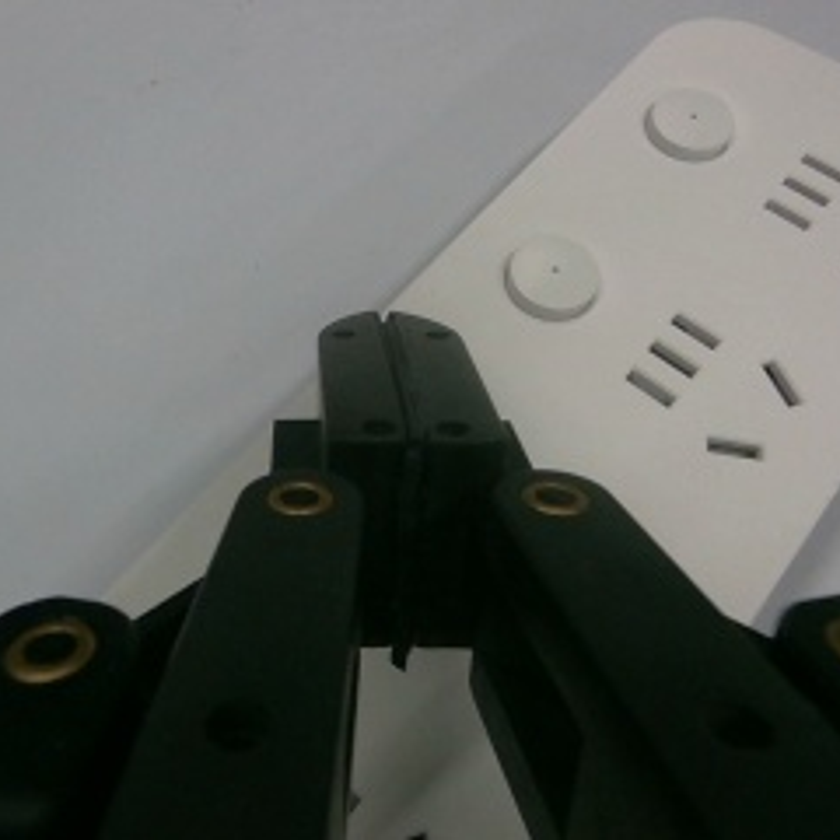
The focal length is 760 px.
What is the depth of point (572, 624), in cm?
6.1
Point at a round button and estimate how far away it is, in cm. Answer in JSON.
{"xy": [691, 120], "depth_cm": 13.2}
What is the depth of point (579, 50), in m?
0.185
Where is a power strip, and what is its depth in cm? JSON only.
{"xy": [701, 288], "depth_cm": 12.1}
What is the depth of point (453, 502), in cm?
8.4
